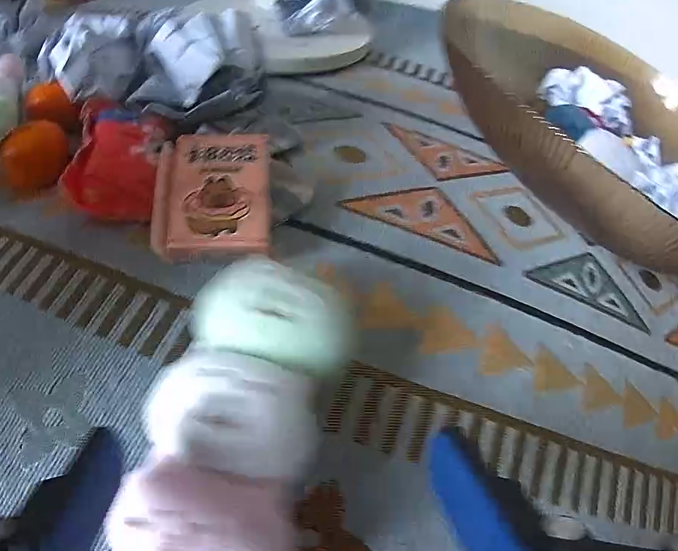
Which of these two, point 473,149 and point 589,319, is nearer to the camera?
point 589,319

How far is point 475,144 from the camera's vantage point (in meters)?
0.28

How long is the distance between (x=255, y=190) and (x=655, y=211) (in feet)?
0.56

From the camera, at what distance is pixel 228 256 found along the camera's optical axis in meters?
0.19

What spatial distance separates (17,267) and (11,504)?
107mm

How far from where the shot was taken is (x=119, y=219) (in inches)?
7.79

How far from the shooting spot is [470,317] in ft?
0.65

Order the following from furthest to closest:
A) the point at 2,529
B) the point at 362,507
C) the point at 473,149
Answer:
1. the point at 473,149
2. the point at 362,507
3. the point at 2,529

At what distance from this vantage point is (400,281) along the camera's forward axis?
0.20 m

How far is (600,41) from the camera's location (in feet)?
1.05

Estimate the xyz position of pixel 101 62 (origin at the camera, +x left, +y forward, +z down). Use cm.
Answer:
(12.4, 20.7, -11.8)

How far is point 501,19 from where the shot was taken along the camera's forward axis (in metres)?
0.31

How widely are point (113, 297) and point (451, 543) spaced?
0.16 meters

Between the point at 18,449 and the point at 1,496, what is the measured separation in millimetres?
19

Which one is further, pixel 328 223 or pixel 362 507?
pixel 328 223

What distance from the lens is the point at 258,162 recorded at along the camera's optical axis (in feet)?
0.63

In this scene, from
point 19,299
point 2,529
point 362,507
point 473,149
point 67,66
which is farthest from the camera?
point 473,149

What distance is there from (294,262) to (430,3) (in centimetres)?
32.6

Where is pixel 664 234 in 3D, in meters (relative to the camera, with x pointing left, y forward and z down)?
(-0.145, 0.168, -0.020)

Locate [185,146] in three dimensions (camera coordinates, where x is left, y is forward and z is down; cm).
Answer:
(6.6, 18.9, -5.7)

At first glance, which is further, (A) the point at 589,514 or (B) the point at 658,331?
(B) the point at 658,331

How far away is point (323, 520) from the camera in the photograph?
0.445 feet

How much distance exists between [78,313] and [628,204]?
232 mm
